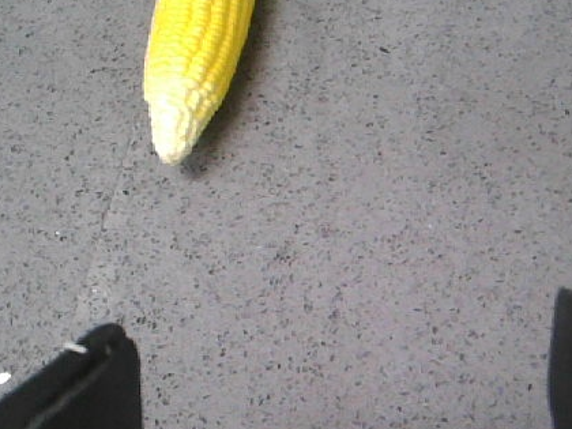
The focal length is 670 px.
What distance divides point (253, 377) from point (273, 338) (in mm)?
17

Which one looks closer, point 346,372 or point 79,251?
point 346,372

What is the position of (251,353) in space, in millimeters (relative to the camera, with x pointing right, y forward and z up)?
(-14, 275, -56)

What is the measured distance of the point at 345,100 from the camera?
1.111ft

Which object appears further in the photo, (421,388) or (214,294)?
(214,294)

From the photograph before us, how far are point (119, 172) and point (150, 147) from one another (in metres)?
0.02

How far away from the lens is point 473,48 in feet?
1.14

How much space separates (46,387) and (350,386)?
18.4cm

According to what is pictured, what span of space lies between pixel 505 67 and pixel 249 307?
18.1 cm

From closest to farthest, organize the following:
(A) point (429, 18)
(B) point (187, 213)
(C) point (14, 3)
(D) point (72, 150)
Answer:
(B) point (187, 213) → (D) point (72, 150) → (A) point (429, 18) → (C) point (14, 3)

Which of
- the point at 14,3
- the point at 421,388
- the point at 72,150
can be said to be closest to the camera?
the point at 421,388

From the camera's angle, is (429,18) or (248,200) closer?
(248,200)

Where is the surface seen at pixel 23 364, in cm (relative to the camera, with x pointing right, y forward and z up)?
(-10.5, 28.4, -6.0)

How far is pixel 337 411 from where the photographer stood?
25.9 centimetres

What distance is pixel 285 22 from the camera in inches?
14.67

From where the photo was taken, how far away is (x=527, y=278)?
27.8cm

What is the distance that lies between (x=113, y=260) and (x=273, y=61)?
13.4 cm

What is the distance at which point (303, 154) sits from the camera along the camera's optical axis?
32.4 cm

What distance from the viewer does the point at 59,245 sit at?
0.31 metres

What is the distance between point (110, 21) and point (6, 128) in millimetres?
86

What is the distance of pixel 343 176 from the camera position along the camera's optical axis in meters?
0.32

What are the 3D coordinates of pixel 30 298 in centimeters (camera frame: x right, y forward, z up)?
(-10.8, 29.9, -3.6)

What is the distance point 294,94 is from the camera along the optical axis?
13.53 inches
